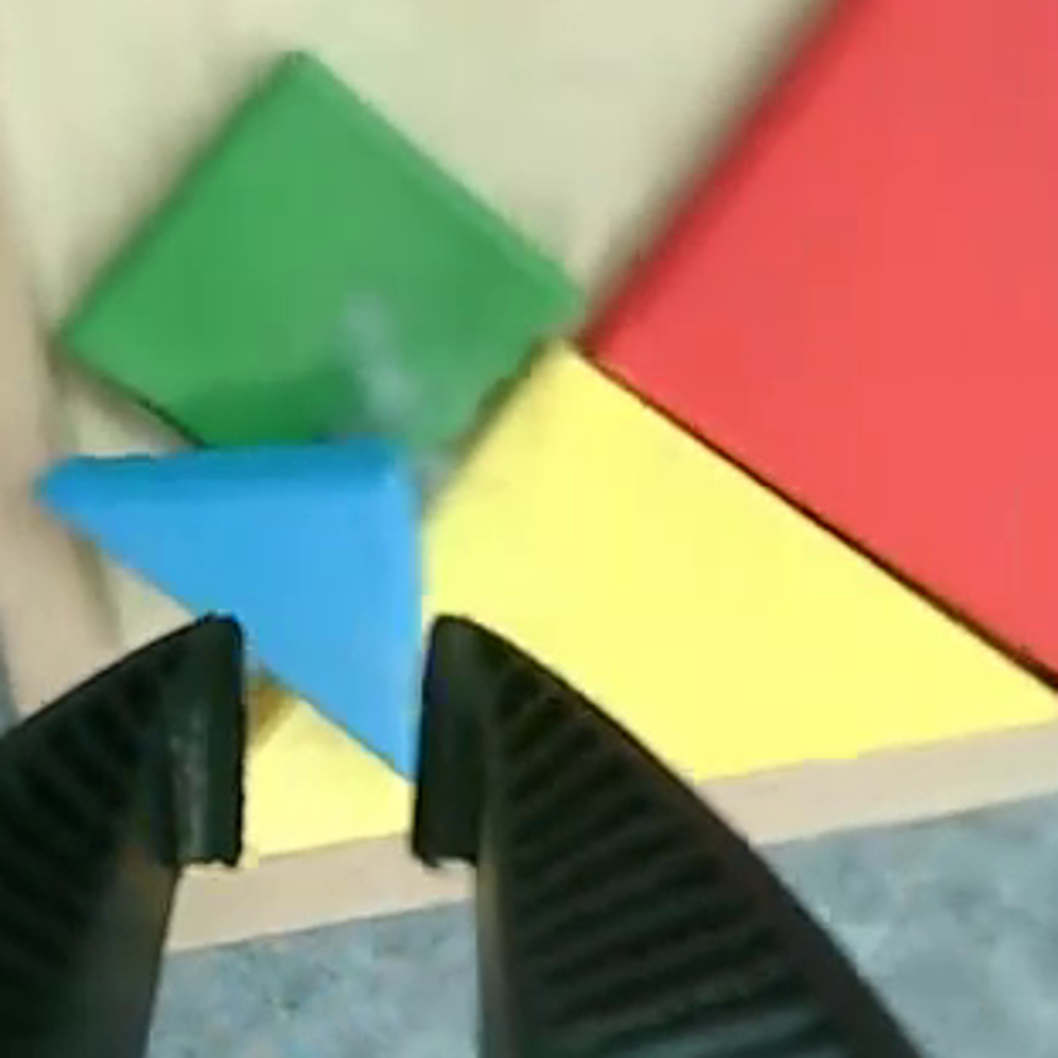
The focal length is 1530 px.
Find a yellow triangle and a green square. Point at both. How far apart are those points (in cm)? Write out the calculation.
Yellow triangle: pixel (733, 634), depth: about 15.5 cm
Green square: pixel (318, 290), depth: about 14.4 cm
Gap across the image: about 5.4 cm
Depth gap = 15.5 - 14.4 = 1.1 cm
Total distance = sqrt(gap across the image^2 + depth gap^2) = sqrt(5.4^2 + 1.1^2) = 5.5 cm
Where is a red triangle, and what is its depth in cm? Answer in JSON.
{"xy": [862, 311], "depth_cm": 14.7}
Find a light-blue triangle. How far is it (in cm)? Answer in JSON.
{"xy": [287, 539], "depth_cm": 14.3}
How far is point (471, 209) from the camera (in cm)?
14.4
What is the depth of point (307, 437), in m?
0.15
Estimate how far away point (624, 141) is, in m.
0.15
